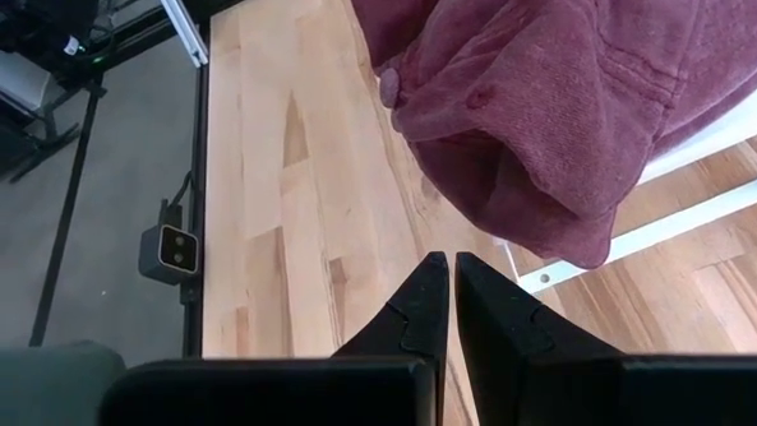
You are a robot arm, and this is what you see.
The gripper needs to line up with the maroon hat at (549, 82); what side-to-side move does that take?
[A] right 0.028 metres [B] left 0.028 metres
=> [A] right 0.028 metres
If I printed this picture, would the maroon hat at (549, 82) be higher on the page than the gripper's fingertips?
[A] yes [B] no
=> [A] yes
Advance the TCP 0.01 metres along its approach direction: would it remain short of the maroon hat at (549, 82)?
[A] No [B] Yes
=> [B] Yes
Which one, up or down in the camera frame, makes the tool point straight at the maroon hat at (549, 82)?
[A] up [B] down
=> [A] up
